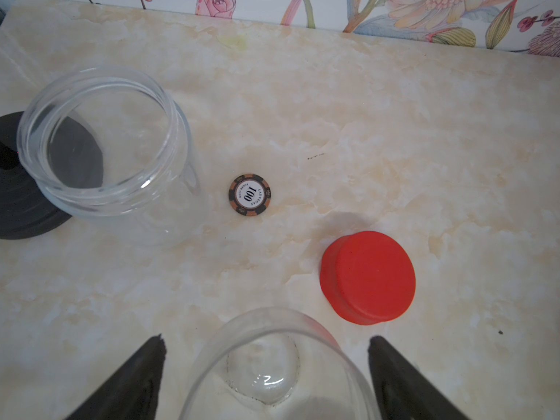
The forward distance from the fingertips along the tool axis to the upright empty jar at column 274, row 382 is 5 cm.
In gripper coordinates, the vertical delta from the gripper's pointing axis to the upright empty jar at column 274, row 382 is 10 cm down.
